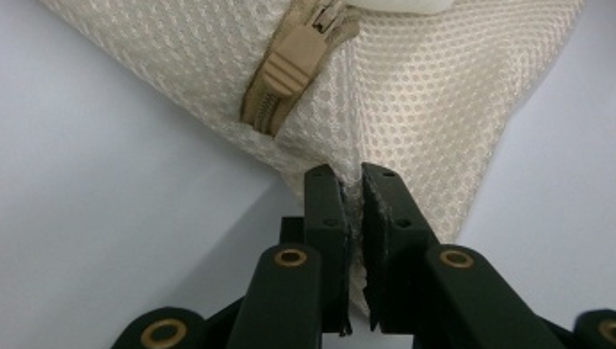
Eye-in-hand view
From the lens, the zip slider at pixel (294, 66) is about 0.09 meters away.
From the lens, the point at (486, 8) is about 0.16 meters away.
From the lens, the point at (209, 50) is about 0.09 meters away.
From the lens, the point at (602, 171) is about 0.14 meters away.
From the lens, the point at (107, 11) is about 0.10 meters away.
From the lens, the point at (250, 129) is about 0.10 meters away.
